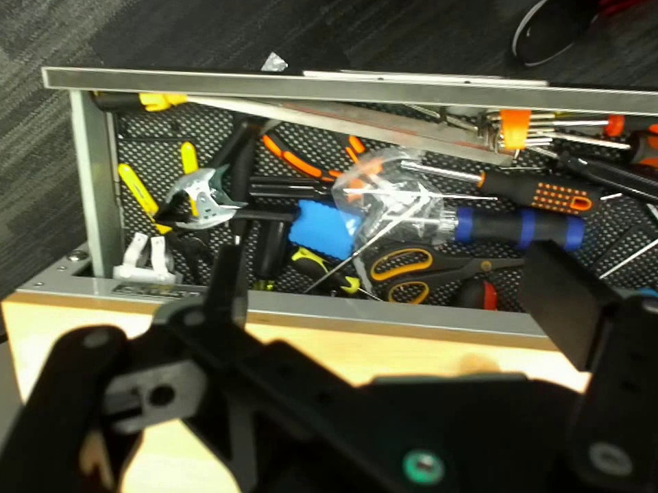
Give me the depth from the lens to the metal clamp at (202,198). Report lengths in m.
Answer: Approx. 0.521 m.
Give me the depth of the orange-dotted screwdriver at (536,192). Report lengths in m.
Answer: Approx. 0.528 m.
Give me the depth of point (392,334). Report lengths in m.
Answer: Approx. 0.487 m.
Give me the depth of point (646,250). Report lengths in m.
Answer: Approx. 0.558 m.
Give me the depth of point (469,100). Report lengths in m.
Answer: Approx. 0.462 m.
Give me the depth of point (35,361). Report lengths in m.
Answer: Approx. 0.527 m.
